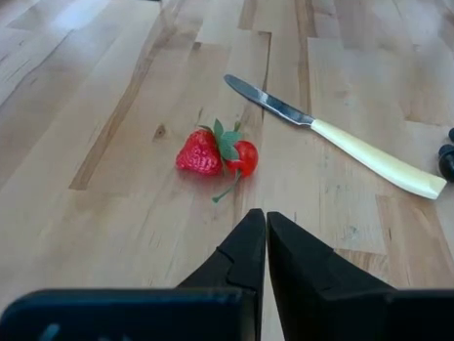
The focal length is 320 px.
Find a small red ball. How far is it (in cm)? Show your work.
Pixel: (244, 157)
Opposite edges: (239, 170), (251, 142)
Size in pixels = √((251 − 239)² + (170 − 142)²) = 30 px
True size ≈ 2.2 cm
Distance from the camera = focal length × true size ÷ size in pixels = 320 × 2.2 ÷ 30 = 23.5 cm
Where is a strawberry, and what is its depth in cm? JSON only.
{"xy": [200, 153], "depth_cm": 22.1}
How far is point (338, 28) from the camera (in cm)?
40.7
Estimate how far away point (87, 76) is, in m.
0.307
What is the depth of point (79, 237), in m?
0.196
